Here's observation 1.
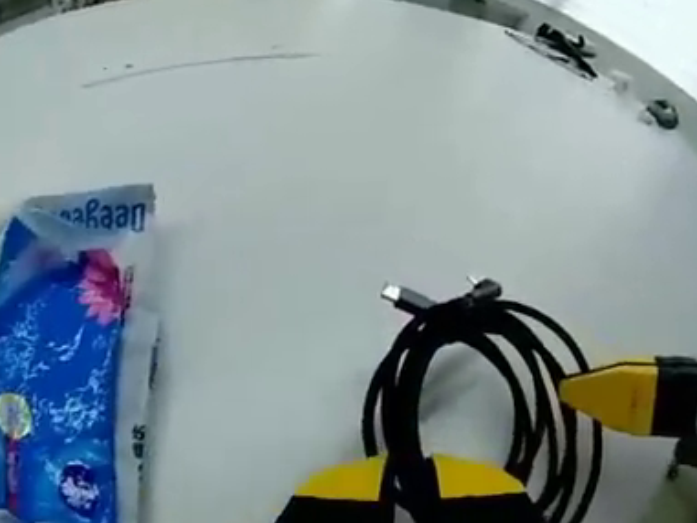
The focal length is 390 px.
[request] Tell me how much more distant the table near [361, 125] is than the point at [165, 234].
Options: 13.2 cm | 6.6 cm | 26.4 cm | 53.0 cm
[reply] 13.2 cm
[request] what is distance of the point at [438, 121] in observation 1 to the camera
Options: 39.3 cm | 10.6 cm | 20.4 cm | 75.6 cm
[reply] 39.3 cm
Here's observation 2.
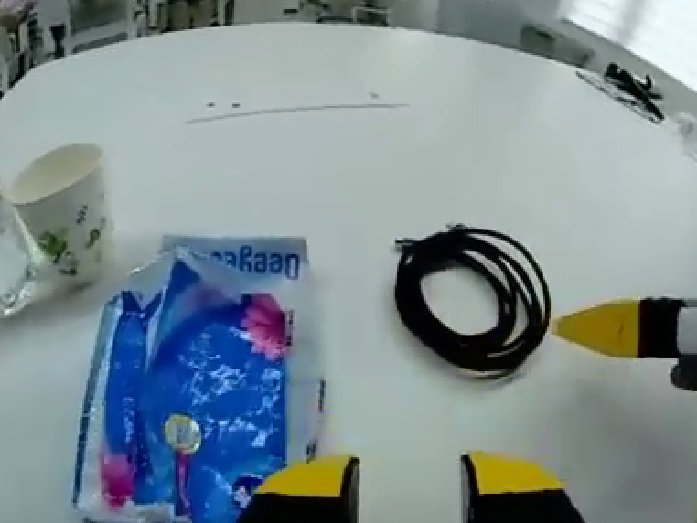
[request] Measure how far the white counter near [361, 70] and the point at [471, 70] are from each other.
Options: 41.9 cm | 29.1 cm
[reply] 29.1 cm
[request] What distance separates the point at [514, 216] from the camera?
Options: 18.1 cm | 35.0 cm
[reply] 35.0 cm
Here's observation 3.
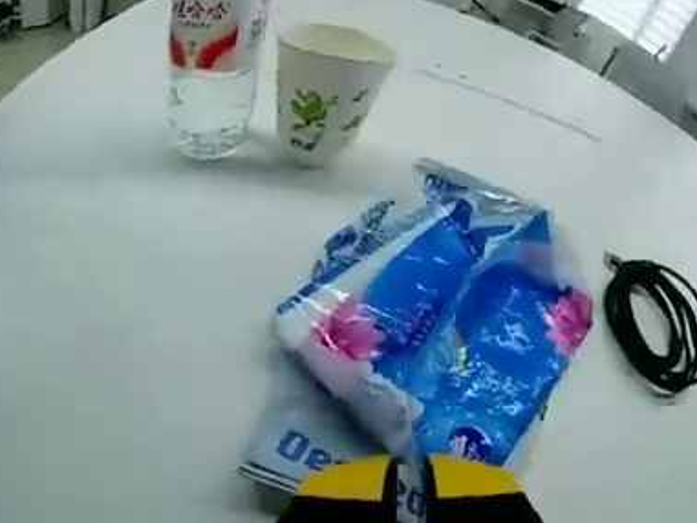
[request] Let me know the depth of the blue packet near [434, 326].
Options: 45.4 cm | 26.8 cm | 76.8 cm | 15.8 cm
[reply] 15.8 cm
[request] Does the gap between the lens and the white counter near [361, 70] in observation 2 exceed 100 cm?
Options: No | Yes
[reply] No
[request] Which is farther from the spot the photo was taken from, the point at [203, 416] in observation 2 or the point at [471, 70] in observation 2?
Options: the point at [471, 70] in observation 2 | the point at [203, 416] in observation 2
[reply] the point at [471, 70] in observation 2
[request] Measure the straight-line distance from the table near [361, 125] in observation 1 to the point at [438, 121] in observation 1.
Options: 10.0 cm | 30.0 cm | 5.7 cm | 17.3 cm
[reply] 10.0 cm
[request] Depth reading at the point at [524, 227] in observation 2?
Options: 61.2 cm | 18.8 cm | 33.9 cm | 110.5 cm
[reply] 33.9 cm
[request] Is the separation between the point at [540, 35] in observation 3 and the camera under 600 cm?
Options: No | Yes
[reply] Yes
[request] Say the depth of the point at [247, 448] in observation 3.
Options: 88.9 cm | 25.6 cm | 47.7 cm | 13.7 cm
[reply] 13.7 cm
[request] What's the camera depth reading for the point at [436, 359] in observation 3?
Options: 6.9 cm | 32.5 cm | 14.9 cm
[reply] 14.9 cm
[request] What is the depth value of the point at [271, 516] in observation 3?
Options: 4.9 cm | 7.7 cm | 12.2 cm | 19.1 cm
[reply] 12.2 cm
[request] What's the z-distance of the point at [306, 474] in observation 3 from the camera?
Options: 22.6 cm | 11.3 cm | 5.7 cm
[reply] 11.3 cm
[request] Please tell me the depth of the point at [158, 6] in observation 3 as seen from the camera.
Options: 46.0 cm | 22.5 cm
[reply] 46.0 cm
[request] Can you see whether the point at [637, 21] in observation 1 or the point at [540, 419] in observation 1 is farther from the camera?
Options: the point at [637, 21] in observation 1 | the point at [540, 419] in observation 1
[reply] the point at [637, 21] in observation 1
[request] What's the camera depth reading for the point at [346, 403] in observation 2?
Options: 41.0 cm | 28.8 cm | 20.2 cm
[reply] 20.2 cm
